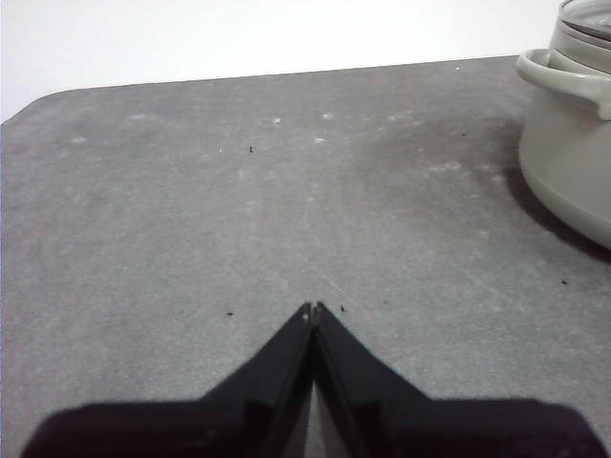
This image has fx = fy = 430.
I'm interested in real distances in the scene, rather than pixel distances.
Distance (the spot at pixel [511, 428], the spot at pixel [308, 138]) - 17.8 in
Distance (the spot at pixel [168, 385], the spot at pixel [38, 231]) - 8.3 in
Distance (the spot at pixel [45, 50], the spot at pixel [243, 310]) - 23.9 in
